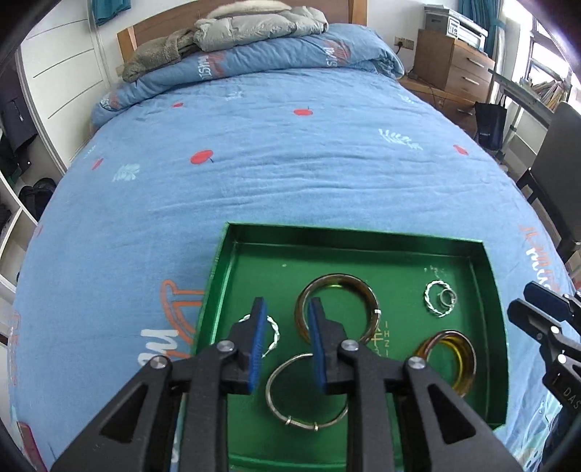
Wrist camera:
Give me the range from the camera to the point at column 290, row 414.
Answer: about 14 centimetres
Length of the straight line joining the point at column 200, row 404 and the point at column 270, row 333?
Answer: about 14 centimetres
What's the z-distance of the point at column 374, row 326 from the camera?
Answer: about 18 centimetres
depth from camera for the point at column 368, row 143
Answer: about 36 centimetres
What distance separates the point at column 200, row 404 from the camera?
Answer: about 5 centimetres
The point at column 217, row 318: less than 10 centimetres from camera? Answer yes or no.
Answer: no
